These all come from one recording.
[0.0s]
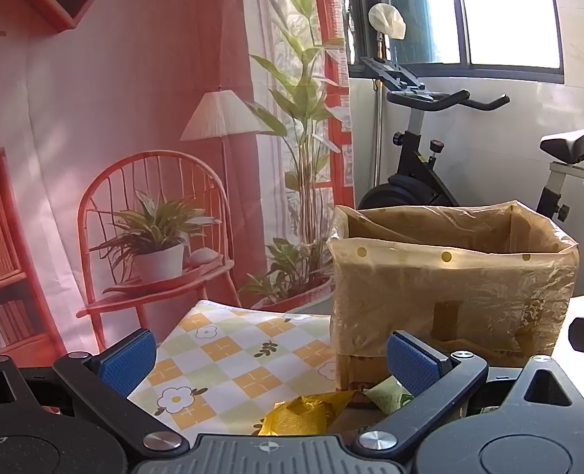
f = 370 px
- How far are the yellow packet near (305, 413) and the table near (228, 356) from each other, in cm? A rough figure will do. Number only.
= 24
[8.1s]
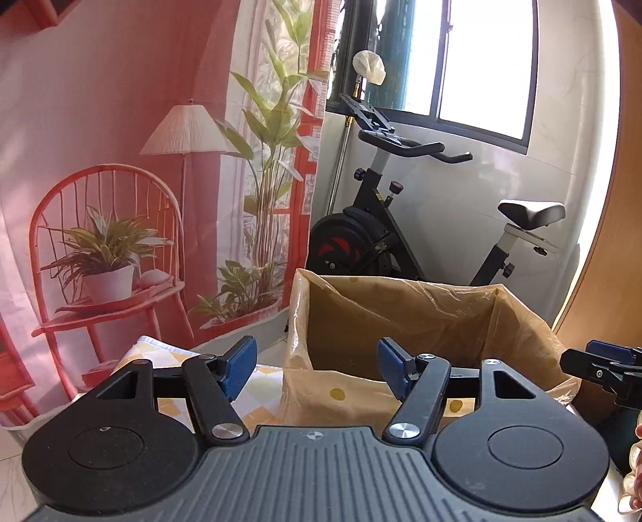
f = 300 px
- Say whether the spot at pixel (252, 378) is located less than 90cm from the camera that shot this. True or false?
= True.
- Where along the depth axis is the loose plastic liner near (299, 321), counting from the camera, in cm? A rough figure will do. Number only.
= 27
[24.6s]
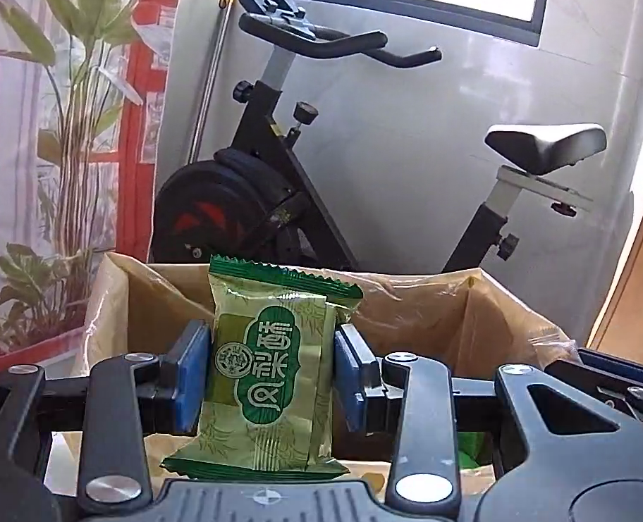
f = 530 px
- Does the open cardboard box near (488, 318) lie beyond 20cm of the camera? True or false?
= True.
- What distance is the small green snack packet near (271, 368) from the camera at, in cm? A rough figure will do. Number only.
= 13
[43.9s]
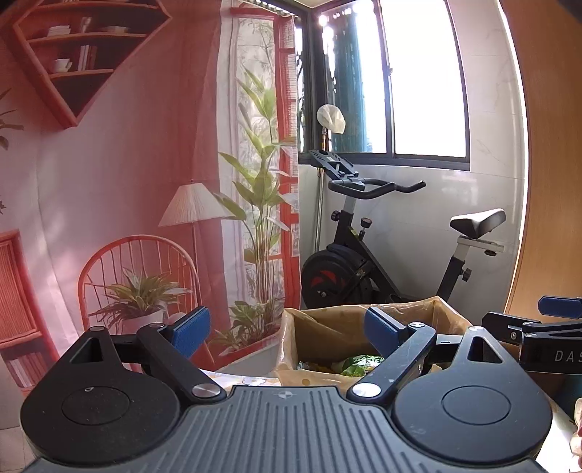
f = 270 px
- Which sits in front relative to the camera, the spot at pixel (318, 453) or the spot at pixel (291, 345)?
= spot at pixel (318, 453)
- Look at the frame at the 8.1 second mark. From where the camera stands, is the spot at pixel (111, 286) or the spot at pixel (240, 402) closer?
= spot at pixel (240, 402)
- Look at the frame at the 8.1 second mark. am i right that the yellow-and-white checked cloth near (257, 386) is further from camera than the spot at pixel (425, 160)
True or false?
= False.
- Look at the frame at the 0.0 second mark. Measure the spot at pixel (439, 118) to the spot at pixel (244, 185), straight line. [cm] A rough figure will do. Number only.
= 98
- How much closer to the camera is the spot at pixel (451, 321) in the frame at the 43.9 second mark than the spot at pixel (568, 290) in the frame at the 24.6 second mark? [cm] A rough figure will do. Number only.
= 80
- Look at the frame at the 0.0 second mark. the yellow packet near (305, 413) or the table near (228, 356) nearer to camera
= yellow packet
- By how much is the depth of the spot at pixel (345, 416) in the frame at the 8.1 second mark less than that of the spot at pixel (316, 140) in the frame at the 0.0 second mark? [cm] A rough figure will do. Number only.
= 93
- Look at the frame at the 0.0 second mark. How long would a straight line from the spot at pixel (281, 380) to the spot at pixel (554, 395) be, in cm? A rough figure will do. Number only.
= 47
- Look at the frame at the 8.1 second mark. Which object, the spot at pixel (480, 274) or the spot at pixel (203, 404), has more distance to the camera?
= spot at pixel (480, 274)
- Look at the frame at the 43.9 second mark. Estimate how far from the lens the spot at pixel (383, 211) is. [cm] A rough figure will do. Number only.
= 142
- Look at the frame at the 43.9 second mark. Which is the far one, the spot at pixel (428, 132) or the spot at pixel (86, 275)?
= spot at pixel (428, 132)
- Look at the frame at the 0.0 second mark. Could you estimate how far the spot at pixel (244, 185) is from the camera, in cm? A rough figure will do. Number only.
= 99
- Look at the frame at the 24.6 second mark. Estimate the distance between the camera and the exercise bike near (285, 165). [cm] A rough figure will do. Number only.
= 118
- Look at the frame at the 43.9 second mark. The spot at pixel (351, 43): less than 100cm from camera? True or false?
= False.
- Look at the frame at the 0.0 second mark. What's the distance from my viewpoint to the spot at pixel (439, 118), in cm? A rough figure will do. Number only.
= 145
